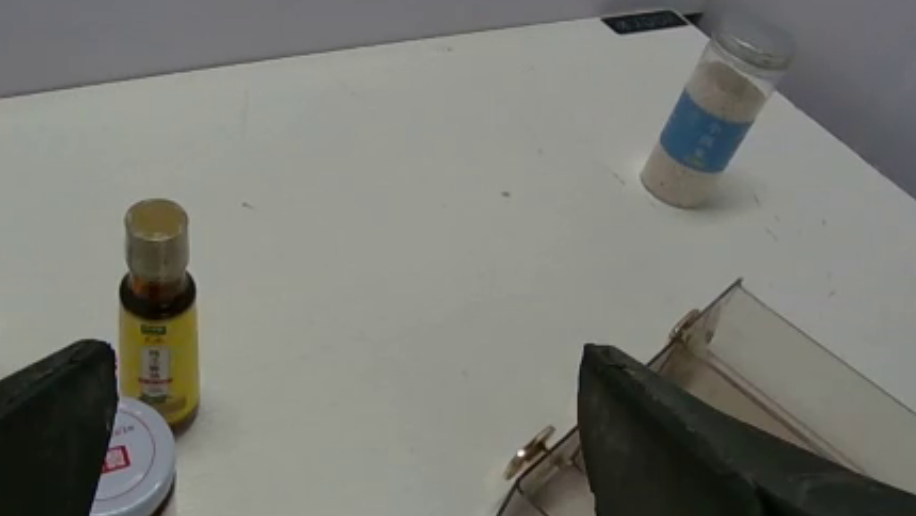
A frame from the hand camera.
| the bottle seen at (158, 293) ahead of fingertips along the tool axis | 16 centimetres. |
| the bottle seen at (158, 293) L-R distance from jaws | Left: 9 centimetres. |
